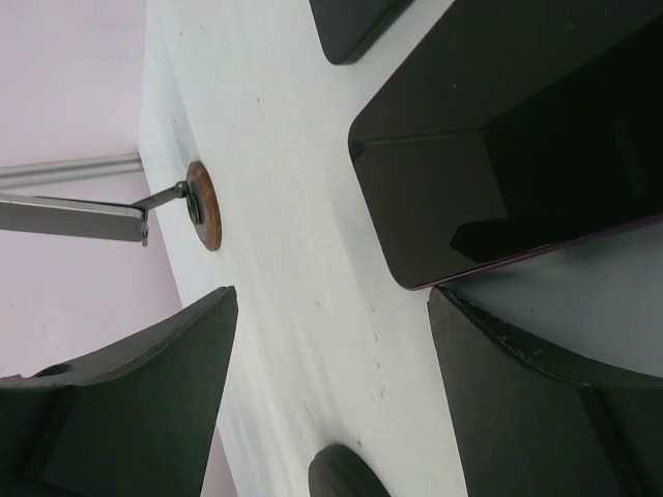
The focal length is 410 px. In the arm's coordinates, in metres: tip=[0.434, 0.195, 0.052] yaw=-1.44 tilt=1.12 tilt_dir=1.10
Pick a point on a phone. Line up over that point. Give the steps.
Phone: at (508, 147)
Going straight down, the gripper lands at: (391, 280)
Gap right in the picture ≈ 0.047 m
Gap up in the picture ≈ 0.055 m
Picture right, in the arm's axes = (cos(yaw), sin(yaw)) = (cos(-1.44), sin(-1.44)) = (0.130, -0.991)
Picture up, in the arm's axes = (-sin(yaw), cos(yaw)) = (0.991, 0.130)
Move = gap right × picture right + gap up × picture up = 0.047 × (0.130, -0.991) + 0.055 × (0.991, 0.130) = (0.061, -0.039) m
New position = tip + move = (0.434, 0.195) + (0.061, -0.039) = (0.495, 0.156) m
Distance to move = √(0.061² + (-0.039)²) = 0.072 m
Lined up before moving (within 0.02 m)? 0.072 ≥ 0.02, so no
